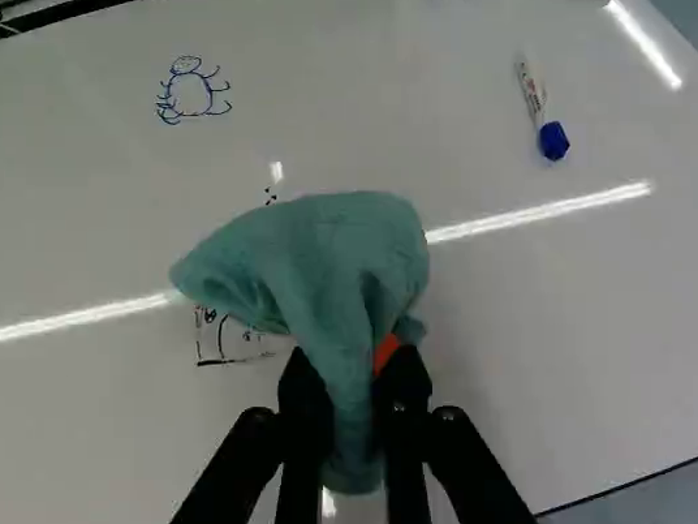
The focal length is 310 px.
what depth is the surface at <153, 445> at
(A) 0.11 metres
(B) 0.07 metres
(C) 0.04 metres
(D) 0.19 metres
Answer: D
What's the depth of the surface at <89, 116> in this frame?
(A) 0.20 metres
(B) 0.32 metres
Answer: B
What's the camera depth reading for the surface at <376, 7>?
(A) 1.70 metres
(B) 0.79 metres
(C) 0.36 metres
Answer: C
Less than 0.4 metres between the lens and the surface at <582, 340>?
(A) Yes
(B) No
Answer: A
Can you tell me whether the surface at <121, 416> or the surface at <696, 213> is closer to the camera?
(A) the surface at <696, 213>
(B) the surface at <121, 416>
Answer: B
